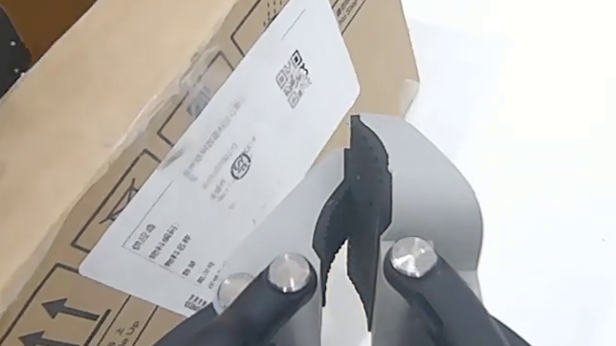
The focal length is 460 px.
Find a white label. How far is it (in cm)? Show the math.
Position in the image: (272, 118)
Opposite edges: (134, 295), (341, 34)
Apparent size = sqrt((341 - 134)^2 + (295 - 34)^2) = 333 px
True size: about 12.8 cm
Distance from the camera = focal length * true size / apparent size = 460 * 12.8 / 333 = 17.7 cm
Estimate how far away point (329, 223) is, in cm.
10.2
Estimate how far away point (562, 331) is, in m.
0.215
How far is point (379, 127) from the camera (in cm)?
11.4
